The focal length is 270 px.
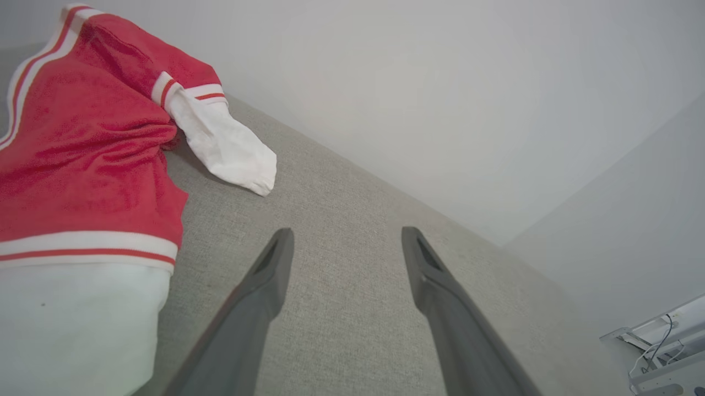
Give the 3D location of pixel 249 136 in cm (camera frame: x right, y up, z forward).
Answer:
(-10.6, 5.8, 28.6)

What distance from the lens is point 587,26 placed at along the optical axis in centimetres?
47.8

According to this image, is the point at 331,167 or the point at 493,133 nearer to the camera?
the point at 331,167

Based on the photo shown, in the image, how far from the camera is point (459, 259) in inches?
14.65

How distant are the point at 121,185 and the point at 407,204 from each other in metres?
0.338

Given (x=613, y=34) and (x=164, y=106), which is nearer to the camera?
(x=164, y=106)

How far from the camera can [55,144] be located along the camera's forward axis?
0.495 feet

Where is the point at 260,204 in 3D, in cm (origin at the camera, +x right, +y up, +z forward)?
(-8.6, -1.3, 26.1)

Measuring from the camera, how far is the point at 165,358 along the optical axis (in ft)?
0.497

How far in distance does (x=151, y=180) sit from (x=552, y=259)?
1159 mm

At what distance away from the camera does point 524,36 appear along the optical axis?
1.622 ft

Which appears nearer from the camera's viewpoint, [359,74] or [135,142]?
[135,142]

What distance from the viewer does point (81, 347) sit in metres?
0.132

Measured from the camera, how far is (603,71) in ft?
1.723

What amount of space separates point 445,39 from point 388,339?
51.6 cm

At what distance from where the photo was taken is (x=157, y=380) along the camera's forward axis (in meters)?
0.143

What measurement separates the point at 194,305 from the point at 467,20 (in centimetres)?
58.7
